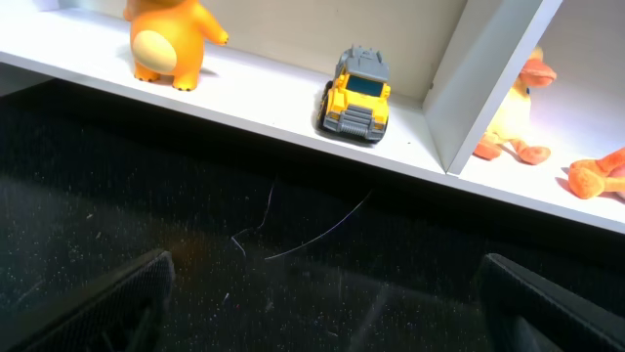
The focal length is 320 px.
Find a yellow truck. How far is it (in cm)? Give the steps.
Pixel: (354, 104)
Edges: (349, 134), (370, 50)
Span in pixels = √((370 - 349)² + (134 - 50)²) = 87 px
Actual span ≈ 7.9 cm
Depth = focal length × actual span / span in pixels = 320 × 7.9 / 87 = 29.1 cm
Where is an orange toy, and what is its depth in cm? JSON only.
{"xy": [174, 23], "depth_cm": 28.6}
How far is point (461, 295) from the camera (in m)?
0.301
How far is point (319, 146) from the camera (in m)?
0.302
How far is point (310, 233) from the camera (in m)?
0.329
